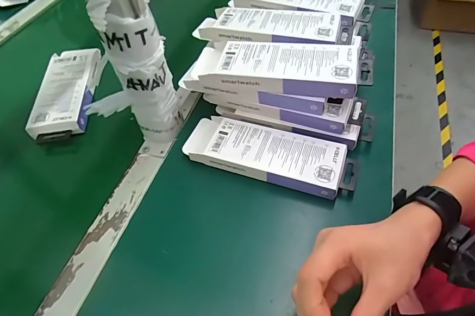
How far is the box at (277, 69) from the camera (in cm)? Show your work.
Edge pixels: (195, 67), (359, 73)
Actual size: about 20.9 cm
Size in pixels = sqrt((359 - 195)^2 + (73 - 67)^2) = 164 px
Focal length: about 320 px
Depth = focal length * actual size / size in pixels = 320 * 20.9 / 164 = 40.8 cm
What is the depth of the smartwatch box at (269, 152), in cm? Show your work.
Edge pixels: (189, 136), (356, 177)
Actual size: about 22.6 cm
Size in pixels = sqrt((356 - 189)^2 + (177 - 136)^2) = 172 px
Depth = focal length * actual size / size in pixels = 320 * 22.6 / 172 = 42.0 cm
